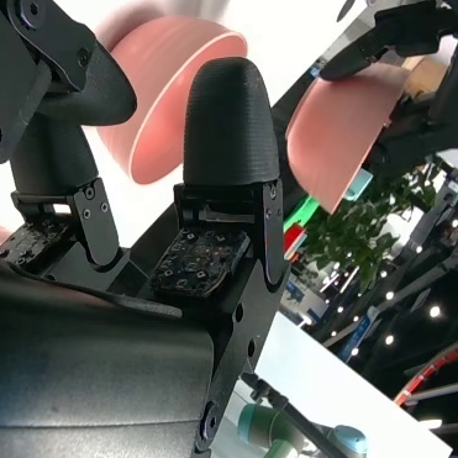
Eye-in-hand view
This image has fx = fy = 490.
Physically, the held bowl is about 10.7 centimeters in length.
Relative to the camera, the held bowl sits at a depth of 34.4 centimeters.
